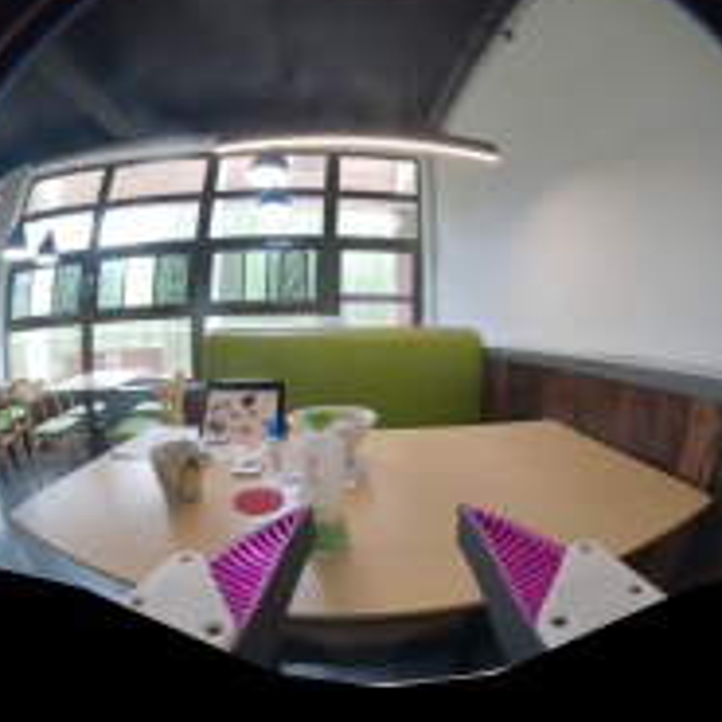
(1) Between the green upholstered bench at [353, 368] and the long pendant light at [361, 142], which is nearer the lens? Use a full sentence.
Solution: Comparing the long pendant light at [361, 142] with the green upholstered bench at [353, 368], the nearer to the camera is the long pendant light.
(2) Who's closer to the camera, the point at [329, 446] or the rounded pale vessel at [177, 466]? Use a full sentence.
Solution: Between the rounded pale vessel at [177, 466] and the point at [329, 446], the nearer to the camera turns out to be the point at [329, 446].
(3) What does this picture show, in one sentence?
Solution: A gripper with two purple-ribbed fingers faces a wooden table holding a bottle, a cup, a bowl and other items, in a room with large windows and a green bench.
(4) How far back from the lens is the point at [259, 505]? Use a full sentence.
Solution: Seen from the camera, the point at [259, 505] lies at a depth of 0.51m.
(5) depth check: the light wooden table at [458, 489] vs pixel [337, 251], which is farther
Use a full sentence.
Solution: Measured from the camera, the farther of the light wooden table at [458, 489] and pixel [337, 251] is pixel [337, 251].
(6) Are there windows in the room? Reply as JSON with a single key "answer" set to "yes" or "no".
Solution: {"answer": "yes"}
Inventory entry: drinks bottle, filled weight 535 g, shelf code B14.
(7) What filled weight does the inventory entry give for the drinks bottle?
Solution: The entry gives a filled weight of 535 g.
